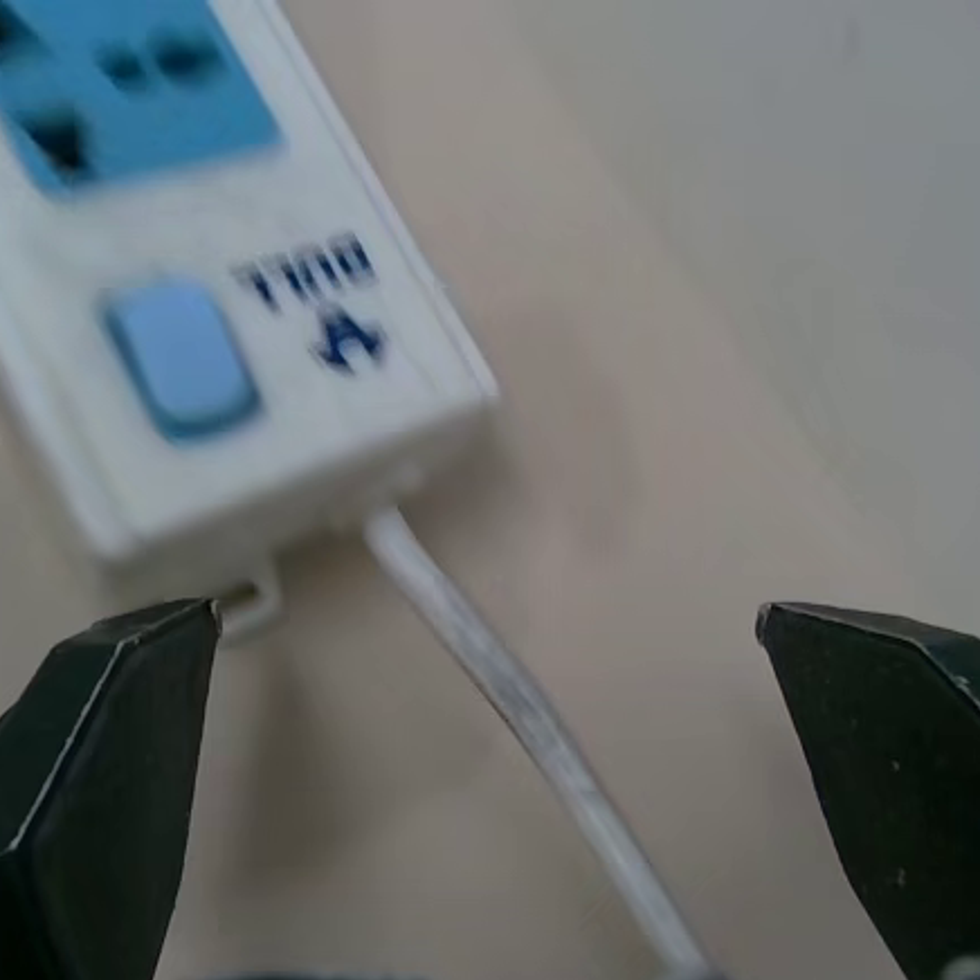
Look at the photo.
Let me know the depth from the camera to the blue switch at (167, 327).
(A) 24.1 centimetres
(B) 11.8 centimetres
(B) 11.8 centimetres
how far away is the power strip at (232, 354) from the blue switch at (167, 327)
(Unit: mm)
9 millimetres.
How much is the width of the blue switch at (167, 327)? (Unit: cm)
1.4 centimetres.
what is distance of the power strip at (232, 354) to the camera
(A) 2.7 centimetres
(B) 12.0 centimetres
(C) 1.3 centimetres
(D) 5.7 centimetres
(B) 12.0 centimetres
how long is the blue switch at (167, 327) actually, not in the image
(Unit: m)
0.022 metres.
